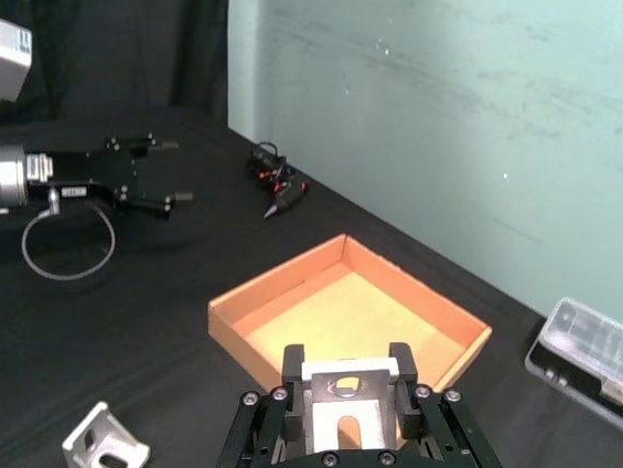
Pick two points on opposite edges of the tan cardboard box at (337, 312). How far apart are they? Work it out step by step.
Physical size ≈ 26.6 cm
Opposite edges: (208, 312), (470, 312)
Size in pixels = 470 - 208 = 262 px
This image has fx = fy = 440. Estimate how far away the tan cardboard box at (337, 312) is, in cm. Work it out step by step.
Depth = focal length · physical size / size in pixels = 440 · 26.6 / 262 = 44.7 cm
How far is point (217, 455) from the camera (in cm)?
32.9
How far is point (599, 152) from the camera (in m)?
0.666
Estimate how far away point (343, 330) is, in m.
0.454
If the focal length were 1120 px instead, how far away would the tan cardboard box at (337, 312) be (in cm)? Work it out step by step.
Depth = focal length · physical size / size in pixels = 1120 · 26.6 / 262 = 113.7 cm
